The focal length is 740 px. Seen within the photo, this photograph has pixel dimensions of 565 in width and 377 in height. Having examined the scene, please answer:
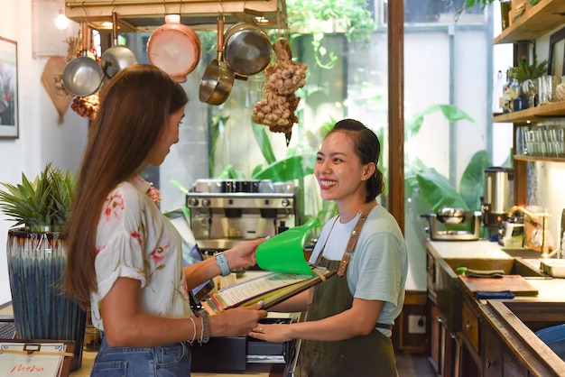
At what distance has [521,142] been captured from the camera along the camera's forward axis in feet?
14.3

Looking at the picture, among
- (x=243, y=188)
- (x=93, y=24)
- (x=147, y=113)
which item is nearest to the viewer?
(x=147, y=113)

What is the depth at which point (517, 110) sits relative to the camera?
4.03 metres

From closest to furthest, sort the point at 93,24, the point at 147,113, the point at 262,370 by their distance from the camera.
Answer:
the point at 147,113 → the point at 262,370 → the point at 93,24

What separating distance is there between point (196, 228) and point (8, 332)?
2780mm

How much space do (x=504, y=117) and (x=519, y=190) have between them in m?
0.83

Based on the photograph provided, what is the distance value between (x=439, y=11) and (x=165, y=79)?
3.95 metres

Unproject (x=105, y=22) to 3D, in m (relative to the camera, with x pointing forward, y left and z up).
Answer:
(3.80, 0.91, 0.85)

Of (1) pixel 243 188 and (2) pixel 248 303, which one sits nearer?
(2) pixel 248 303

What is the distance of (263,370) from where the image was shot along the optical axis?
216 centimetres

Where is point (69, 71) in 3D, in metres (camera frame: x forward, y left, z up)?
(3.82, 1.11, 0.61)

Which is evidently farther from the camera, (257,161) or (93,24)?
(257,161)

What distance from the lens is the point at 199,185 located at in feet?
17.2

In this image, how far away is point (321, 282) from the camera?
2082mm

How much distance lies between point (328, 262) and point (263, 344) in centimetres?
31

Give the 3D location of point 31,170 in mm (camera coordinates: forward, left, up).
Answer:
(4555, 1551, 114)

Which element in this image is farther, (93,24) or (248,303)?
(93,24)

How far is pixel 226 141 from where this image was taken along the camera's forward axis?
5.48 metres

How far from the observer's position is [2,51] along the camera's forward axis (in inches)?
161

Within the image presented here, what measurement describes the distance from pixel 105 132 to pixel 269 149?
3.87 m

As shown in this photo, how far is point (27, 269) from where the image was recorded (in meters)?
2.05

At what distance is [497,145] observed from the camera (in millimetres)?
5223

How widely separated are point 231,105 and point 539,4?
2.58 meters
